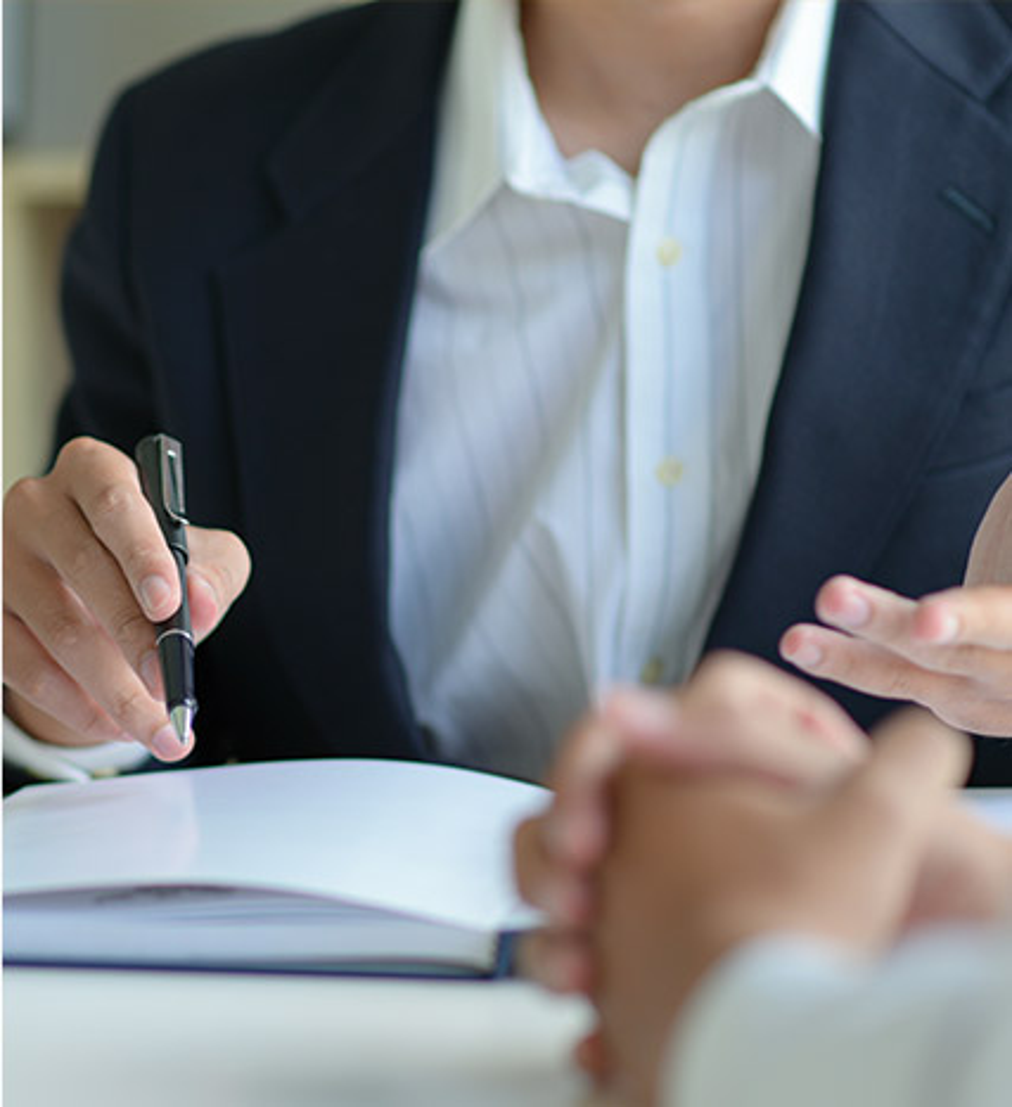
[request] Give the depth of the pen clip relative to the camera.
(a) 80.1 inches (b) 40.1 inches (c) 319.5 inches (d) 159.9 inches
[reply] (b)
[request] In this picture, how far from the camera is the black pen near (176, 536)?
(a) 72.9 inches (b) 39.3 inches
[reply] (b)
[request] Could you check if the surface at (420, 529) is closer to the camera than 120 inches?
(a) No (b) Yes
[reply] (b)
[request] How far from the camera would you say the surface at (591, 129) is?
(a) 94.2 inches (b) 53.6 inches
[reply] (b)
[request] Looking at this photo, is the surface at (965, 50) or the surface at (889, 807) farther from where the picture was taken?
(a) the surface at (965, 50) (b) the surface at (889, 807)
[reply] (a)
